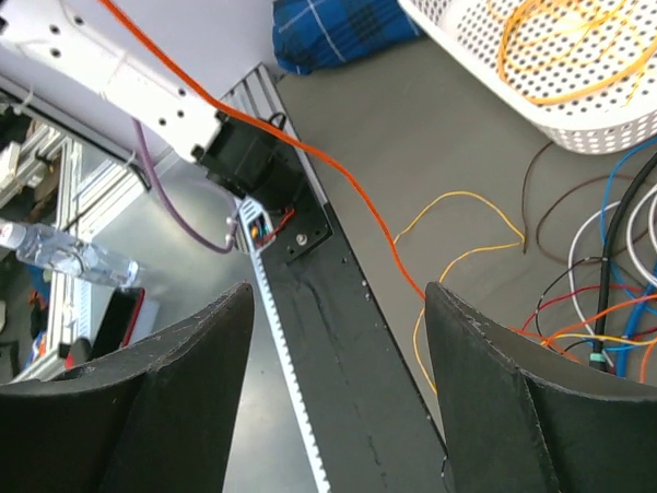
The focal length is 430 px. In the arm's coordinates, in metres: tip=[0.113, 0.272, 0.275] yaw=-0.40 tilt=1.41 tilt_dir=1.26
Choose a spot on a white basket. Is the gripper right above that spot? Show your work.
White basket: pixel (606, 121)
Spot straight below the gripper: (503, 396)
Gap right in the picture ≈ 0.121 m
Gap up in the picture ≈ 0.162 m
Picture right, in the arm's axes = (cos(yaw), sin(yaw)) = (cos(-0.40), sin(-0.40)) = (0.921, -0.389)
Picture up, in the arm's axes = (-sin(yaw), cos(yaw)) = (0.389, 0.921)
Move = gap right * picture right + gap up * picture up = 0.121 * (0.921, -0.389) + 0.162 * (0.389, 0.921) = (0.174, 0.102) m
New position = tip + move = (0.113, 0.272) + (0.174, 0.102) = (0.287, 0.374) m
Distance to move = sqrt(0.174^2 + 0.102^2) = 0.202 m
Lined up (within 0.02 m)? 0.202 >= 0.02, so no
